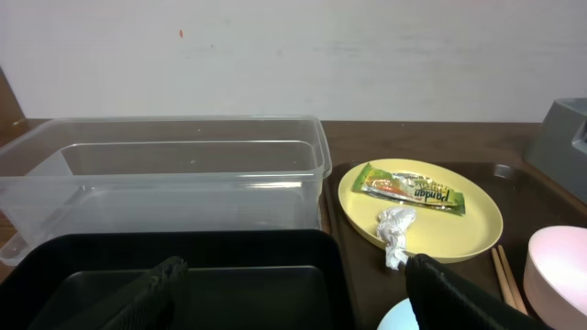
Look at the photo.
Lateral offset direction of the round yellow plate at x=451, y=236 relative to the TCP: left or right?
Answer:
right
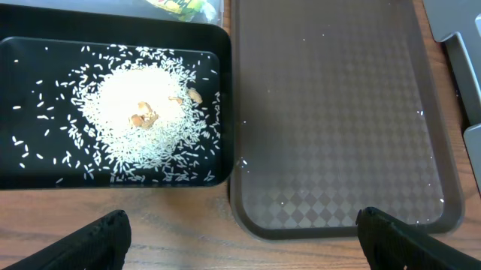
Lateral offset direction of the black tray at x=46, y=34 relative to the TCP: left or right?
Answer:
left
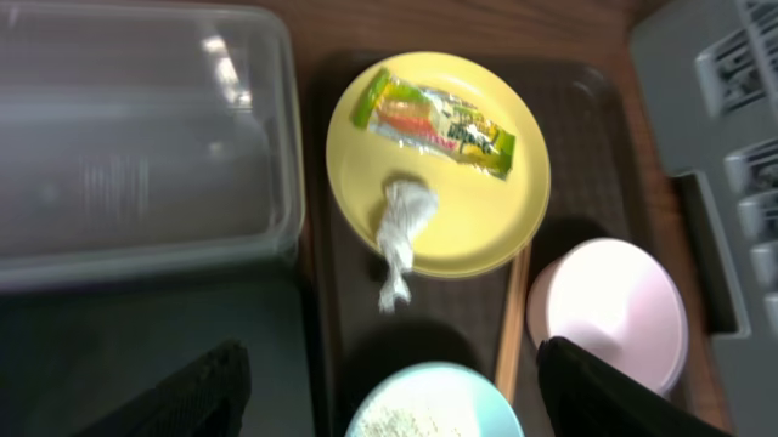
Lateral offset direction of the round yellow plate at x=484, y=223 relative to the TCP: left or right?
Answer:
right
